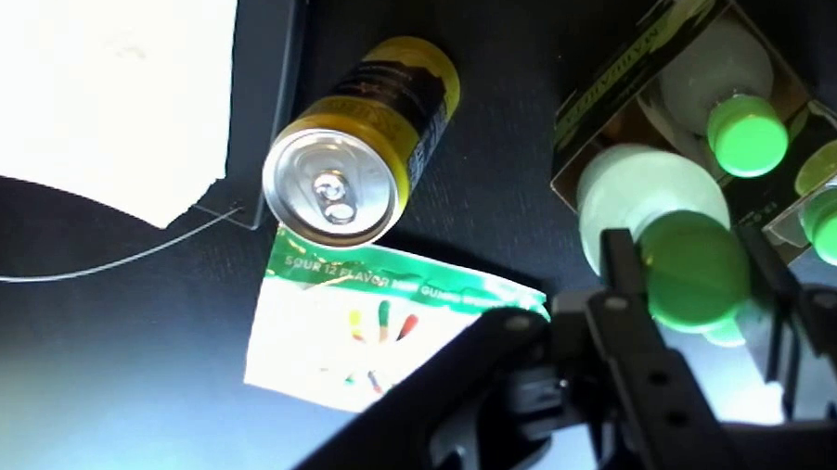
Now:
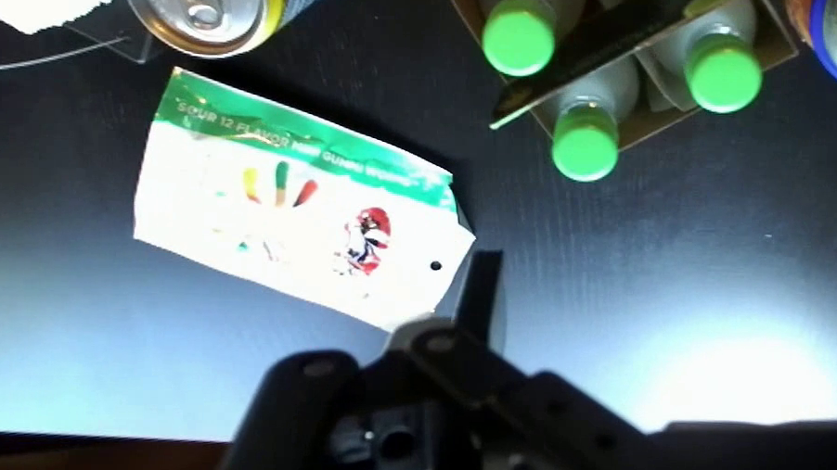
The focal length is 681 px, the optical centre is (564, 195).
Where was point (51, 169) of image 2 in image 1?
[164, 322]
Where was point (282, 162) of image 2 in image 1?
[384, 301]
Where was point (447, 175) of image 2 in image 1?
[540, 295]
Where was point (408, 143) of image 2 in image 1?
[500, 268]
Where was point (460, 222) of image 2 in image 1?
hidden
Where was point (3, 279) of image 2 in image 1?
[120, 427]
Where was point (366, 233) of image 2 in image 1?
hidden
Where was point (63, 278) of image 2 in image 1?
[176, 421]
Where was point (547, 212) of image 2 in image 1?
hidden
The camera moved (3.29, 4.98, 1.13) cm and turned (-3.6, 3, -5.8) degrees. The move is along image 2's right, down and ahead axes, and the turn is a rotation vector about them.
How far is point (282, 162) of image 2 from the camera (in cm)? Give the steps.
In image 1: (384, 301)
Lens distortion: small
With the camera's turn undone = (384, 301) rotated by (3.6, -3, 5.8) degrees = (339, 238)
Parallax in y = 238 - 162 = 76 px
Pixels from centre = 238 - 195 = 43 px
Depth = (focal length * move down - pixels from centre * move ahead) / parallax = (681 * 4.98 - 43 * 1.13) / 76 = (3391.38 - 48.59) / 76 = 3342.79 / 76 = 44.0 cm
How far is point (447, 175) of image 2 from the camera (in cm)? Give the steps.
In image 1: (540, 295)
Lens distortion: small
With the camera's turn undone = (540, 295) rotated by (3.6, -3, 5.8) degrees = (497, 247)
Parallax in y = 247 - 175 = 72 px
Pixels from centre = 247 - 195 = 52 px
Depth = (focal length * move down - pixels from centre * move ahead) / parallax = (681 * 4.98 - 52 * 1.13) / 72 = (3391.38 - 58.76) / 72 = 3332.62 / 72 = 46.3 cm
